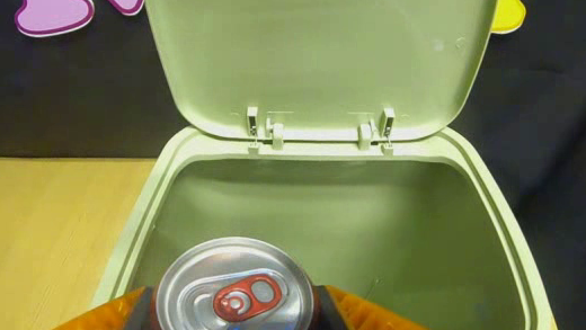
Weighing the point at <179, 65> against the point at <343, 185> for camera distance, the nearer is the point at <179, 65>.
Weighing the point at <529, 131> against the point at <153, 32> for camera distance, the nearer is the point at <153, 32>.
Weighing the point at <440, 70> against the point at <139, 17> for camera distance, the nearer is the point at <440, 70>.
The Euclidean distance from the point at <237, 69> to the point at <179, 65> measures 3.5 centimeters.
The point at <237, 69> is at a depth of 20.7 centimeters.
